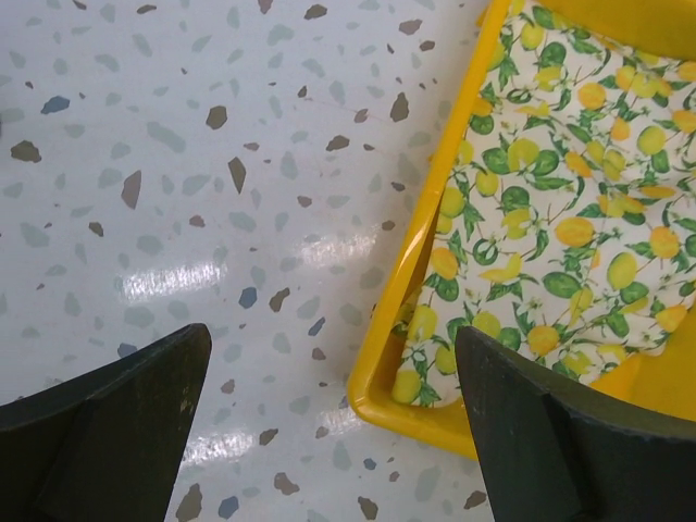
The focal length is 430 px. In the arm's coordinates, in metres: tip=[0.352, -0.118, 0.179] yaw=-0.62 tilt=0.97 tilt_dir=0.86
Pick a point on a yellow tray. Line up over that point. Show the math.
Yellow tray: at (656, 26)
Where the gripper would land: (311, 324)
Error right in the picture ≈ 0.270 m
Error up in the picture ≈ 0.238 m
Picture right, in the arm's axes = (cos(yaw), sin(yaw)) = (cos(-0.62), sin(-0.62)) = (0.814, -0.581)
Picture up, in the arm's axes = (-sin(yaw), cos(yaw)) = (0.581, 0.814)
Move = error right * picture right + error up * picture up = 0.270 * (0.814, -0.581) + 0.238 * (0.581, 0.814) = (0.358, 0.037) m
New position = tip + move = (0.352, -0.118) + (0.358, 0.037) = (0.710, -0.081) m
Length of the move = sqrt(0.358^2 + 0.037^2) = 0.360 m
Lined up before moving (within 0.02 m)? 0.360 >= 0.02, so no
